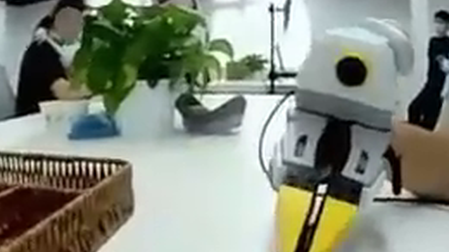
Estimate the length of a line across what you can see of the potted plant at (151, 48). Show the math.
Physical span ~ 24.9 cm
Opposite edges: (103, 98), (189, 11)
Apparent span = sqrt((189 - 103)**2 + (98 - 11)**2) = 122 px
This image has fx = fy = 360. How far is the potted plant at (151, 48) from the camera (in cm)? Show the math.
Depth = focal length * physical span / apparent span = 360 * 24.9 / 122 = 73.5 cm
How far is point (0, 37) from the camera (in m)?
5.080
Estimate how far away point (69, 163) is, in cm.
40.3
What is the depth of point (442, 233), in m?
0.276
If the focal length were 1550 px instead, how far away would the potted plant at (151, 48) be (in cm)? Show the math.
Depth = focal length * physical span / apparent span = 1550 * 24.9 / 122 = 316.4 cm
